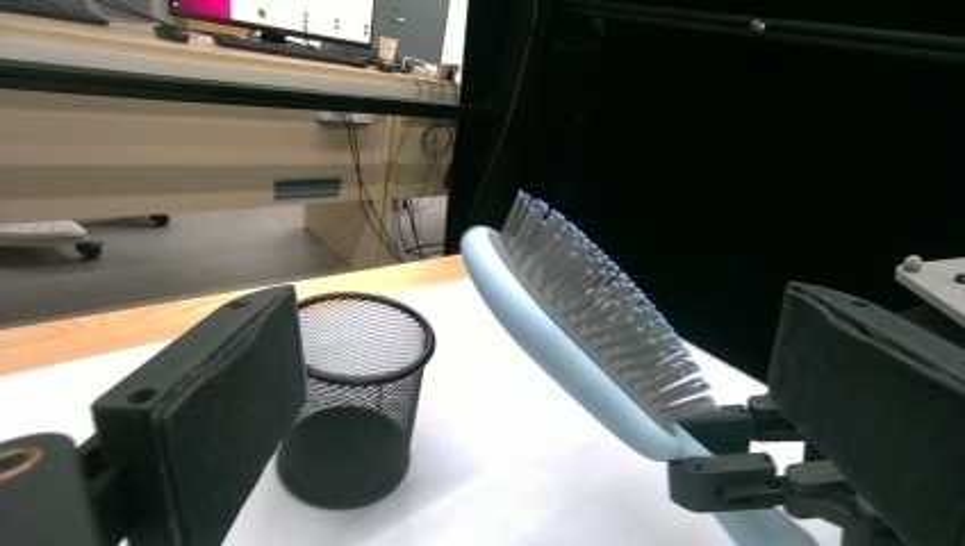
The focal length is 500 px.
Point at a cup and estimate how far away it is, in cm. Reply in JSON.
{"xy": [367, 335], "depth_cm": 30.9}
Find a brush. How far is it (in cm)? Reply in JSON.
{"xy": [567, 303], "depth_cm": 16.9}
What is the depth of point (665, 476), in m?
0.356
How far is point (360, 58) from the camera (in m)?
1.657
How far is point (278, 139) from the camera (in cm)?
139.4
